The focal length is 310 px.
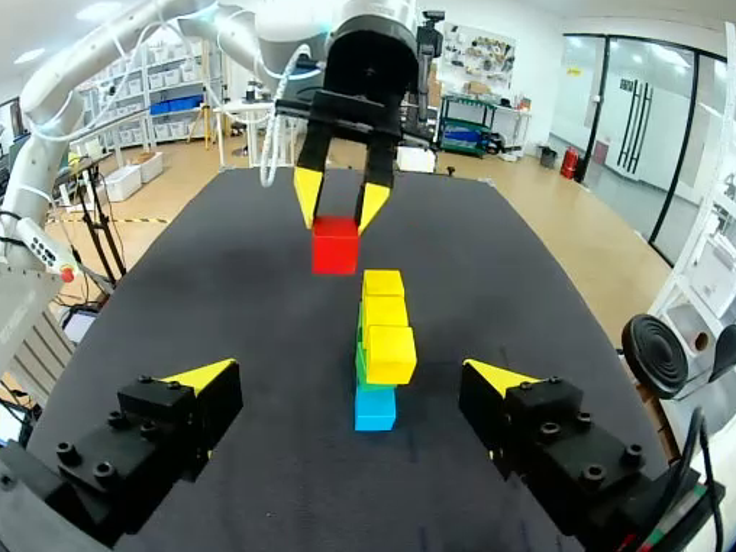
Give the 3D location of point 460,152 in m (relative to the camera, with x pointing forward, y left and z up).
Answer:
(3.780, -1.257, 1.652)

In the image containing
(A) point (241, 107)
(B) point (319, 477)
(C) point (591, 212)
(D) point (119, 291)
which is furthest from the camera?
(C) point (591, 212)

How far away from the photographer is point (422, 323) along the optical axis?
338 millimetres

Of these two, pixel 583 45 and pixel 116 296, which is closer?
pixel 116 296

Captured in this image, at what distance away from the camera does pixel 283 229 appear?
0.468 m

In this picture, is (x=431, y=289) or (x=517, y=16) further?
(x=517, y=16)

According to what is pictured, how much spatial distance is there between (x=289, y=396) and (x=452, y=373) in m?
0.158

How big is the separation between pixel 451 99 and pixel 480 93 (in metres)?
0.668

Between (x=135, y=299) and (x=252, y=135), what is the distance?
278.1 cm

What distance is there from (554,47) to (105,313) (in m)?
5.701

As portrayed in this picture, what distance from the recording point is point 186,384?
0.242ft

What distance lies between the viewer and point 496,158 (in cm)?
378.5

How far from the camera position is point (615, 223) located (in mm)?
2570

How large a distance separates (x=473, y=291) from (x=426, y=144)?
0.213m

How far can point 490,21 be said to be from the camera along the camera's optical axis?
3016 mm

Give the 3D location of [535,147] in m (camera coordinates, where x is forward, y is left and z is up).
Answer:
(4.189, -2.787, 2.083)

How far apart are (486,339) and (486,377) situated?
0.258m

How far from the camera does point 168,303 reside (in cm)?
31.9

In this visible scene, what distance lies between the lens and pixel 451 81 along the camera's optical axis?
3.643m

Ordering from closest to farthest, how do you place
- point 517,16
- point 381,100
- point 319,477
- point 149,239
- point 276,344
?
point 319,477, point 381,100, point 276,344, point 149,239, point 517,16

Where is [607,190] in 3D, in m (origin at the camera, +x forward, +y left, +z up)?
(3.155, -3.337, 1.115)

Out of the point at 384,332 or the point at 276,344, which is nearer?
the point at 384,332

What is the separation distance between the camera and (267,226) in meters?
0.473
